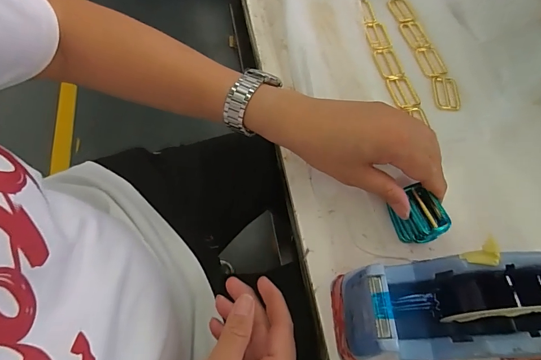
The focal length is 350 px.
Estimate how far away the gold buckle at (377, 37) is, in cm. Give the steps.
Edges: (371, 23), (382, 49)
Physical span: about 4.0 cm
Apparent span = sqrt((382 - 371)^2 + (49 - 23)^2) = 28 px
Distance = focal length * physical span / apparent span = 350 * 4.0 / 28 = 50.0 cm
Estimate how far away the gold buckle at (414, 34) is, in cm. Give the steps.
Edges: (398, 24), (430, 45)
Physical span: about 5.5 cm
Apparent span = sqrt((430 - 398)^2 + (45 - 24)^2) = 38 px
Distance = focal length * physical span / apparent span = 350 * 5.5 / 38 = 50.7 cm
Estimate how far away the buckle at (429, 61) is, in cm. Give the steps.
Edges: (422, 47), (437, 77)
Physical span: about 4.5 cm
Apparent span = sqrt((437 - 422)^2 + (77 - 47)^2) = 34 px
Distance = focal length * physical span / apparent span = 350 * 4.5 / 34 = 46.3 cm
